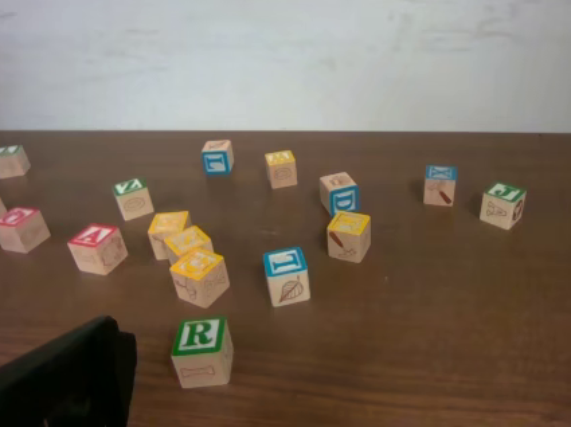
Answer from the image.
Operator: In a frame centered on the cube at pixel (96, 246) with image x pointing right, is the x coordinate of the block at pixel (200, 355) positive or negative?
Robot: positive
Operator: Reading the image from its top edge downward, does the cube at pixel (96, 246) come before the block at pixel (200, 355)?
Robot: yes
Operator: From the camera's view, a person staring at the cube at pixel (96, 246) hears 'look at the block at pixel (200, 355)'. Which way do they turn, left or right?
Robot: right
